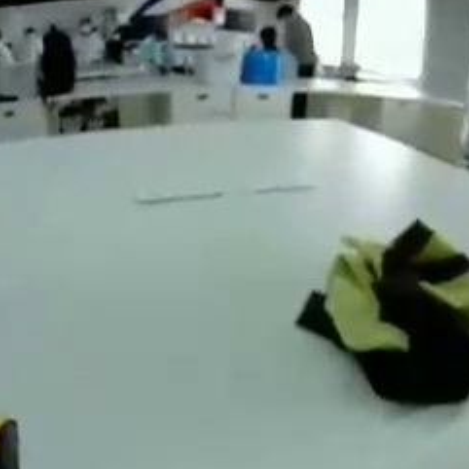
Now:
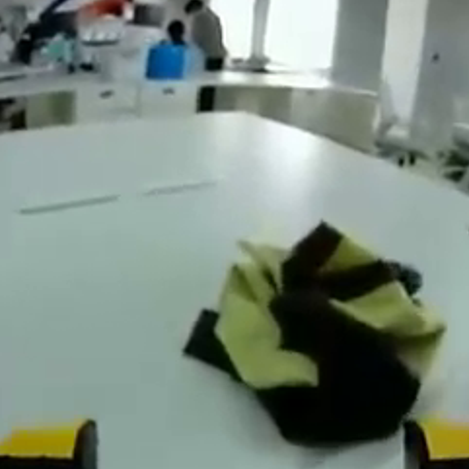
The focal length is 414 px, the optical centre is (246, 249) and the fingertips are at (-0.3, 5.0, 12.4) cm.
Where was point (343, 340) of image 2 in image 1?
[430, 316]
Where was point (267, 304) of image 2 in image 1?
[368, 286]
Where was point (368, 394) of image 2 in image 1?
[447, 361]
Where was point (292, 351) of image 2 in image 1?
[388, 323]
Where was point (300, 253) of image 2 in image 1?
[397, 246]
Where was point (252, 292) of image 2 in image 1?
[355, 277]
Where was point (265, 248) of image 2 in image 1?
[366, 242]
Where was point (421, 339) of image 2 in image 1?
out of view
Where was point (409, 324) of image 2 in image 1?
out of view
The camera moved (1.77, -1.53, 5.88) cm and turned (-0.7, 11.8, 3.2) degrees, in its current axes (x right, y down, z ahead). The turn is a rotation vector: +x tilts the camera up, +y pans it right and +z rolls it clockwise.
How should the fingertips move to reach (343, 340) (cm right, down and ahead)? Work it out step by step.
In image 1: (430, 316)
Lens distortion: significant, but it mostly cancels in the depth
Corrected for the turn = (430, 316) rotated by (0.7, -11.8, -3.2) degrees = (338, 299)
Parallax in y = 299 - 340 = -41 px
Pixels from centre = 299 - 249 = 50 px
Depth = (focal length * move down - pixels from centre * move ahead) / parallax = (414 * (-1.53) - 50 * 5.88) / (-41) = (-633.42 - 294) / (-41) = -927.42 / (-41) = 22.6 cm
Right of the camera ≈ 5.5 cm
Down from the camera ≈ 5.1 cm
Offset = (right, down, depth) - fingertips = (5.5, 5.1, 22.6) - (-0.3, 5.0, 12.4) = (5.8, 0.1, 10.2) cm
If I closed now, would that point be between the fingertips? no
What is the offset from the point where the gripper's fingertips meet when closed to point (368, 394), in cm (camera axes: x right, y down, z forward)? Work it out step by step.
In image 1: (447, 361)
Lens distortion: significant, but it mostly cancels in the depth
Corrected for the turn = (447, 361) rotated by (0.7, -11.8, -3.2) degrees = (355, 339)
Parallax in y = 339 - 394 = -55 px
Pixels from centre = 339 - 249 = 90 px
Depth = (focal length * move down - pixels from centre * move ahead) / parallax = (414 * (-1.53) - 90 * 5.88) / (-55) = (-633.42 - 529.2) / (-55) = -1162.62 / (-55) = 21.1 cm
Right of the camera ≈ 6.7 cm
Down from the camera ≈ 7.9 cm
Offset = (right, down, depth) - fingertips = (6.7, 7.9, 21.1) - (-0.3, 5.0, 12.4) = (7.0, 2.9, 8.7) cm
If I closed now, would that point be between the fingertips? no
